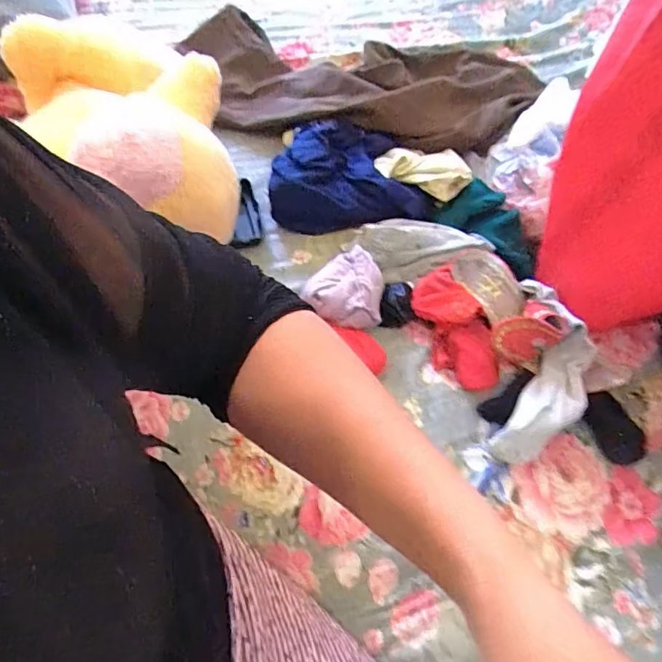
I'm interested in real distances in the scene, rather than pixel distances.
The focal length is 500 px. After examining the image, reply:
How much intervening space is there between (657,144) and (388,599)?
1.476ft

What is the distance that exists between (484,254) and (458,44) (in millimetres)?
492

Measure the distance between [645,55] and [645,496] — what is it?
15.51 inches

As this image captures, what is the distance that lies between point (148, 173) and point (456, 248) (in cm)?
33.7

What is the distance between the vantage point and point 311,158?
60.7cm

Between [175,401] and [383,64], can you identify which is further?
[383,64]

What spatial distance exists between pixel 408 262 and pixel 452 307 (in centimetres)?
8.7

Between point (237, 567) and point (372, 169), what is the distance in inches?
18.21

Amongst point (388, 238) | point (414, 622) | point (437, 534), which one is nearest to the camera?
point (437, 534)

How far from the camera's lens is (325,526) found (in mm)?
484

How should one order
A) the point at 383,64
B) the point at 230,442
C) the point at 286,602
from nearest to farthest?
the point at 286,602 < the point at 230,442 < the point at 383,64

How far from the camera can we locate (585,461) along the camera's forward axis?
507 millimetres

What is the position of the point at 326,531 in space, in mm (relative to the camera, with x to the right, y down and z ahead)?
(-4, 194, 483)

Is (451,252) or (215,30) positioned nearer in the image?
(451,252)

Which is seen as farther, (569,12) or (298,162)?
(569,12)

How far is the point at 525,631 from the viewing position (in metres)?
0.21

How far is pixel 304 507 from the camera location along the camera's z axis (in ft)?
1.61

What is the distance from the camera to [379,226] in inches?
23.03

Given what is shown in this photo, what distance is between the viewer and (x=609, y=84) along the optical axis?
0.39 metres

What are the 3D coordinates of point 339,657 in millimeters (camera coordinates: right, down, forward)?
(6, 250, 387)

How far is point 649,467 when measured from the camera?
19.78 inches

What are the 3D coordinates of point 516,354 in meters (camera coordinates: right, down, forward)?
(0.195, 0.025, 0.525)

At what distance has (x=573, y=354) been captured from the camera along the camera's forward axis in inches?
20.12
